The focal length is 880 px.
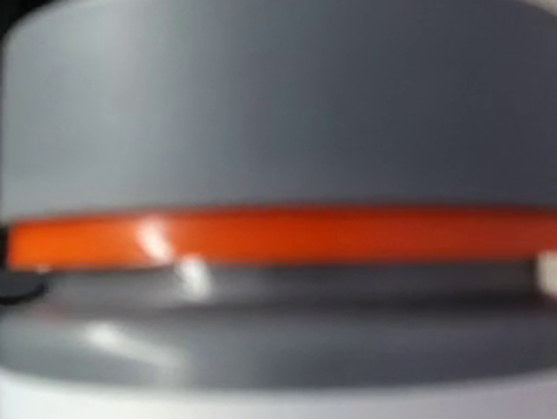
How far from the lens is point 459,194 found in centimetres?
5.4

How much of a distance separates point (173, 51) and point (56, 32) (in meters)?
0.01

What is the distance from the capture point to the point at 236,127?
0.05 metres

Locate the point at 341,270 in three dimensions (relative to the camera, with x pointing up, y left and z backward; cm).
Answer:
(-0.4, -0.4, -5.5)

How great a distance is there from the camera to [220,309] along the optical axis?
0.05 metres

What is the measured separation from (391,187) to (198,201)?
0.01m

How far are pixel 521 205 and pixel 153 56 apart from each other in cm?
2.6

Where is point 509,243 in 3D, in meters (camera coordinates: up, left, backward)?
(-0.002, -0.015, -0.057)

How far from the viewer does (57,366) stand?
0.183 feet

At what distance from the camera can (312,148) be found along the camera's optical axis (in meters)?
0.05

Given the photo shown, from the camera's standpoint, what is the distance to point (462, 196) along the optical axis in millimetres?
54

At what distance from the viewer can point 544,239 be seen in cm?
6.0

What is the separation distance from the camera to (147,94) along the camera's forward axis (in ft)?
0.18

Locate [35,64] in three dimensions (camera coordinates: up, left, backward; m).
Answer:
(0.011, 0.018, -0.065)

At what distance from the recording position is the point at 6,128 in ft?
0.23

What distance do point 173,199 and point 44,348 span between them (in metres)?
0.01
